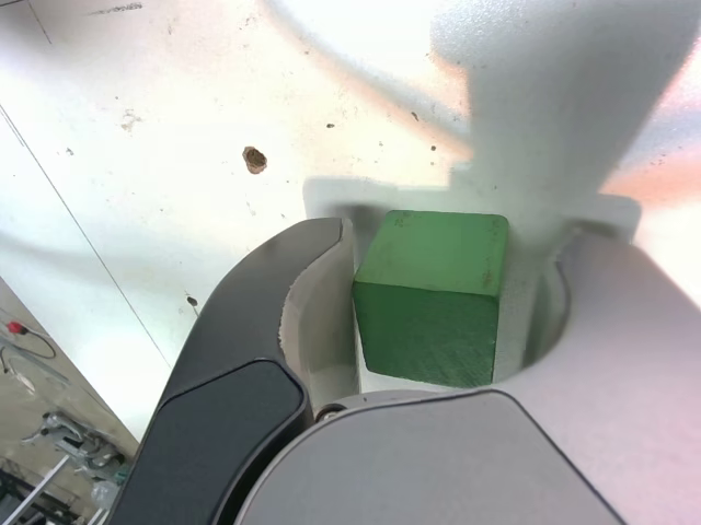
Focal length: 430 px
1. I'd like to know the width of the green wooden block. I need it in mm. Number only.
39
